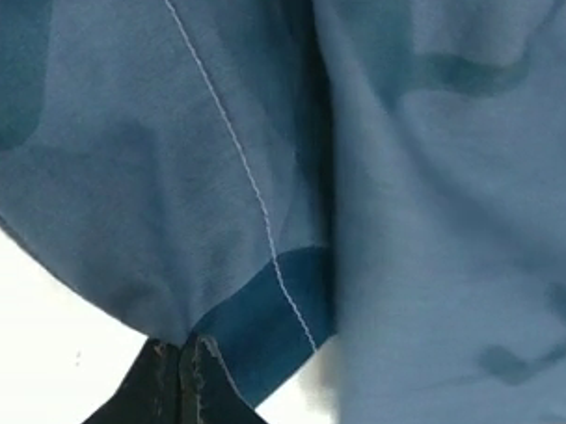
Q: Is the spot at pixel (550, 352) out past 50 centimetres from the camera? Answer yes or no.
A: no
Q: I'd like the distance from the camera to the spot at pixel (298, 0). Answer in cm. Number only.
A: 15.9
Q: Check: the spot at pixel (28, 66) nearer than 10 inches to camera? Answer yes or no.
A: yes
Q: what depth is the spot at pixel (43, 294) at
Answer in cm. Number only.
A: 16.9
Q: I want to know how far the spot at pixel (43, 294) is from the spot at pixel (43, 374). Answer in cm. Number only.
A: 2.5
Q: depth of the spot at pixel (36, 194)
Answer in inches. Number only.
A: 5.6
